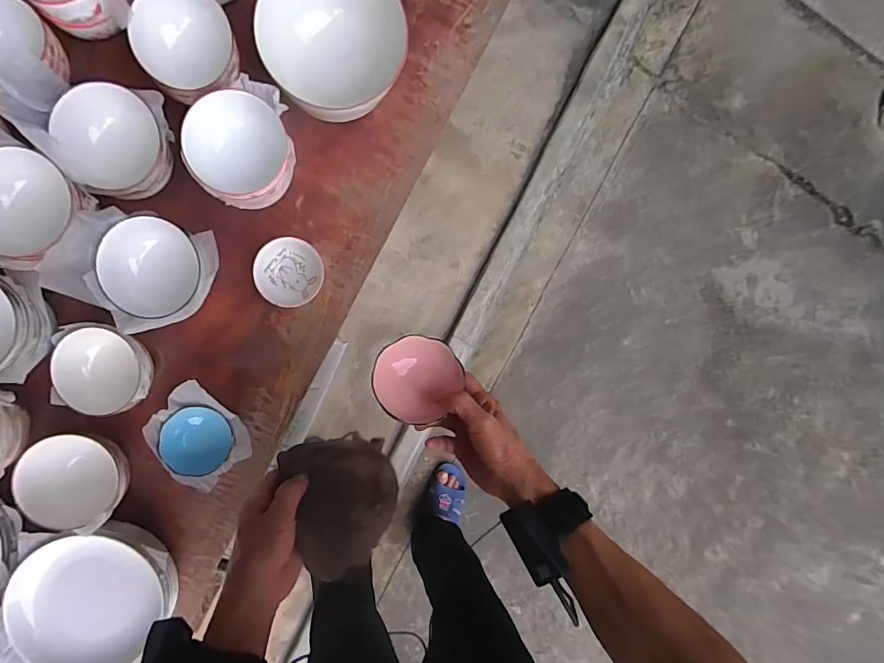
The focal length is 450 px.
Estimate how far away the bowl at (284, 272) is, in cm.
67.6
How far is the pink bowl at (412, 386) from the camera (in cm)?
49.0
